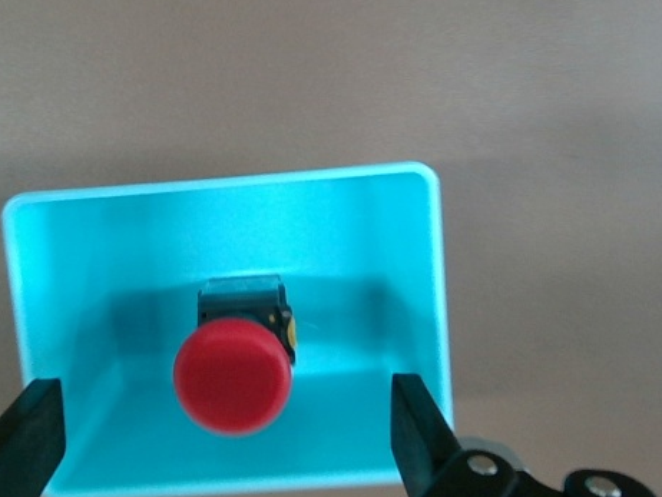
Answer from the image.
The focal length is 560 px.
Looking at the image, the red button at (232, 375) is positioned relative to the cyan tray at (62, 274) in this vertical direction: down.
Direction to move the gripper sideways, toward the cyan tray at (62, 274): left.
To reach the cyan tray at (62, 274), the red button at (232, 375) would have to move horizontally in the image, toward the left.
